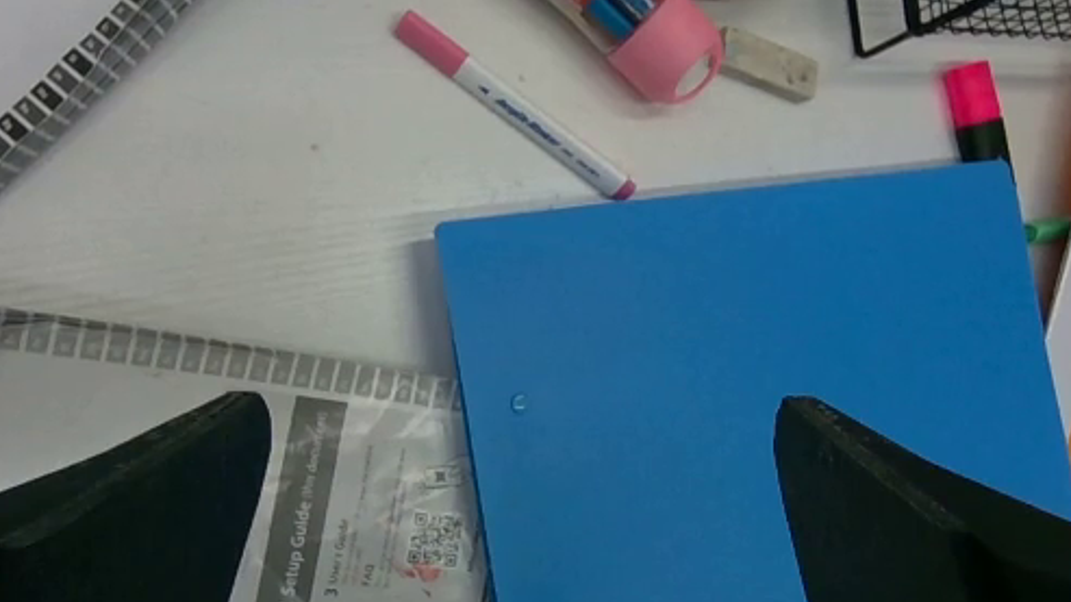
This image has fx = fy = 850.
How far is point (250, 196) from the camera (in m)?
0.32
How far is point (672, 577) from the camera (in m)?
0.35
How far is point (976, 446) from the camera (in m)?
0.42
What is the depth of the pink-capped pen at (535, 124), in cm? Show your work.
Real size ≈ 12.1 cm
Opposite edges: (401, 21), (628, 196)
Size in the image = √((628 - 401)² + (196 - 21)²) = 287 px
Depth = focal length × real size / size in the image = 850 × 12.1 / 287 = 35.8 cm
